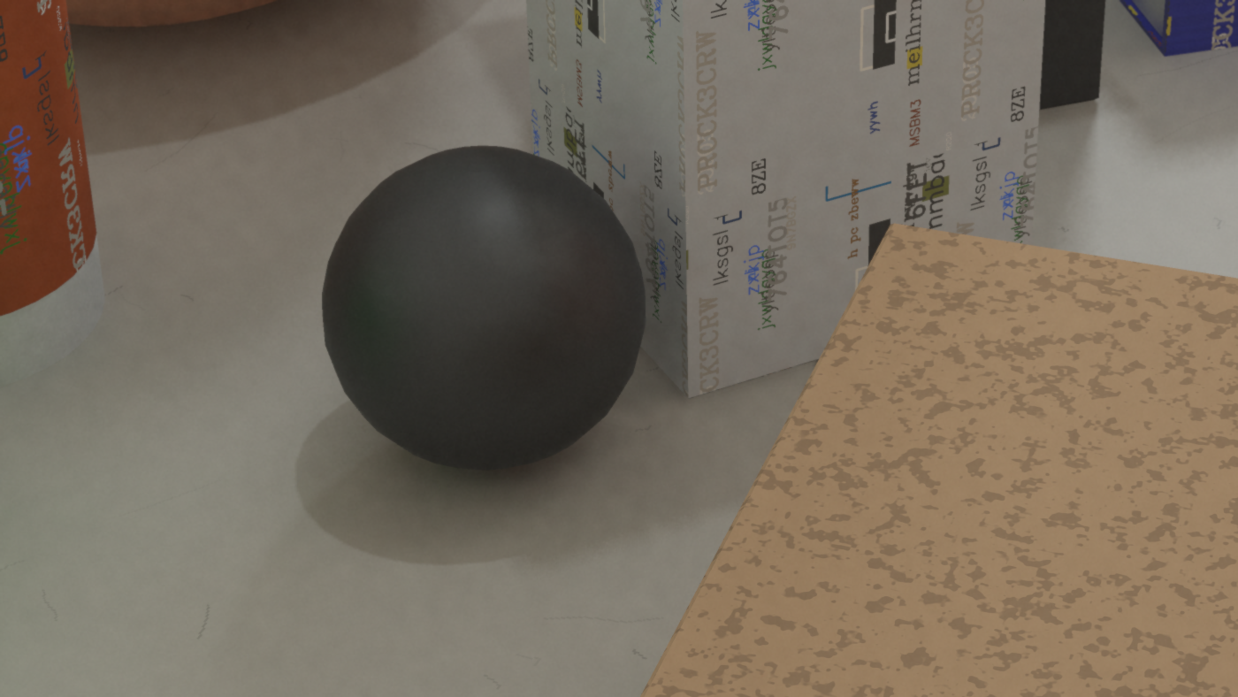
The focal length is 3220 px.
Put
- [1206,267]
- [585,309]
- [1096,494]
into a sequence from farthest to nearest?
[1206,267]
[585,309]
[1096,494]

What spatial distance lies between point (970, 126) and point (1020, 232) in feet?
0.095

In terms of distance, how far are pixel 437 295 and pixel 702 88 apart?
0.060m

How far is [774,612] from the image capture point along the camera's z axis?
0.406 metres

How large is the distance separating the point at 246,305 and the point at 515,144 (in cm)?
7.8

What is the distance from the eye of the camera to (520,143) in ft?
2.195

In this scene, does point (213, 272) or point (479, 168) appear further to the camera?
point (213, 272)

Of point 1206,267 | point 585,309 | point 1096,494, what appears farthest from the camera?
point 1206,267

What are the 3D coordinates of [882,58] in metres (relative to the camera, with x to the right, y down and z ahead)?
(0.047, -0.051, 0.570)

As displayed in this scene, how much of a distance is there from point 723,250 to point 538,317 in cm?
5.0

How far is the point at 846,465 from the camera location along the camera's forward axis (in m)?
0.432

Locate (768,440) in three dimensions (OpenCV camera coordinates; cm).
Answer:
(2.7, 1.6, 57.9)

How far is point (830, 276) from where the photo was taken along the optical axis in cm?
59.0

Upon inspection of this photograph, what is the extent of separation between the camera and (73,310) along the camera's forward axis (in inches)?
23.83

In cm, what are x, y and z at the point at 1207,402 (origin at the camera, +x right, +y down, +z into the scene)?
(8.1, 0.7, 44.3)

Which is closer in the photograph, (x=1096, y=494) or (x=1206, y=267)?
(x=1096, y=494)

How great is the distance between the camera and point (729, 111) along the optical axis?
0.560 m

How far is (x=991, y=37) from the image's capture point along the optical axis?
579 millimetres

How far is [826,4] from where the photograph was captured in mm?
558

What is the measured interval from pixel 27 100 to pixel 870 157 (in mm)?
151

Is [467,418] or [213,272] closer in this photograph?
[467,418]

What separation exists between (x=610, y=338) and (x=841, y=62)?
66 mm

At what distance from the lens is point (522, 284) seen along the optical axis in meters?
0.538
